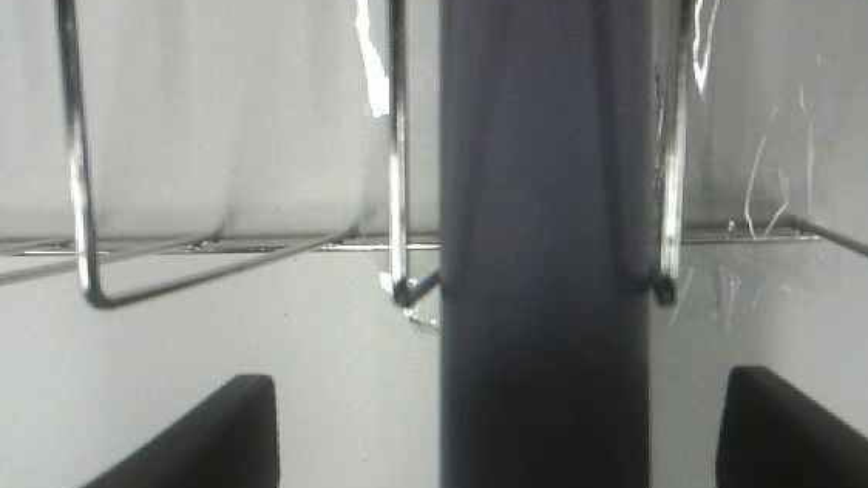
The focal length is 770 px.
range to the rack located at 84,252 from gripper tips (m): 0.147
